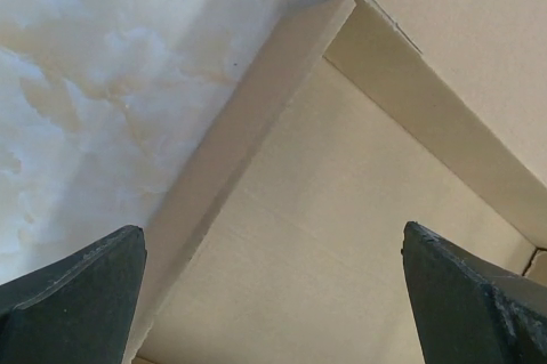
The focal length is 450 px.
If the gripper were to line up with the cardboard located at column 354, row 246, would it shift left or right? right
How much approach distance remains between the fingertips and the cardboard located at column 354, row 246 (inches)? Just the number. 2.2
